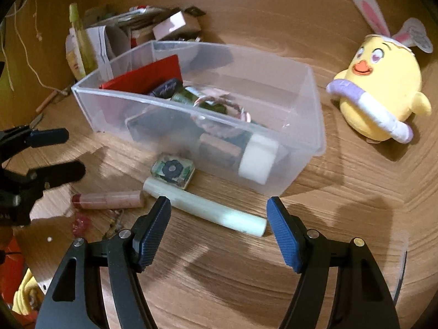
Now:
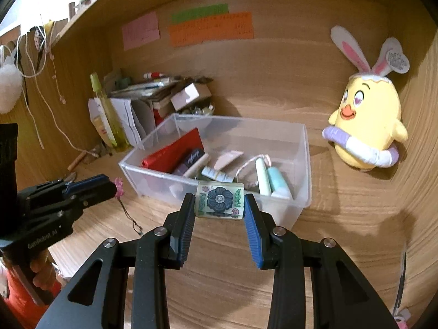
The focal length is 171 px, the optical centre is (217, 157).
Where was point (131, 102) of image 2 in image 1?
[106, 29]
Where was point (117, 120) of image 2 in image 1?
[91, 53]
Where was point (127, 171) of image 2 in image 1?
[79, 96]
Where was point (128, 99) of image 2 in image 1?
[104, 25]
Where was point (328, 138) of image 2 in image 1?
[335, 91]
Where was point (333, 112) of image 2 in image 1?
[340, 71]
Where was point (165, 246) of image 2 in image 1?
on the gripper
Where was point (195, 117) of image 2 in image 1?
[176, 46]
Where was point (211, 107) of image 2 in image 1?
[198, 39]
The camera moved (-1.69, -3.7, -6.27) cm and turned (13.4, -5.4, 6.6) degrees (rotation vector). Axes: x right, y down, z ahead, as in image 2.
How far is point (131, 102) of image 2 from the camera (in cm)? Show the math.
Same point in image 1: (106, 29)
Lens distortion: too large to triangulate
Depth by eye ≈ 31.6 cm
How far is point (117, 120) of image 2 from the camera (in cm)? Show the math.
Same point in image 1: (91, 53)
Lens distortion: too large to triangulate
Depth by eye ≈ 37.2 cm
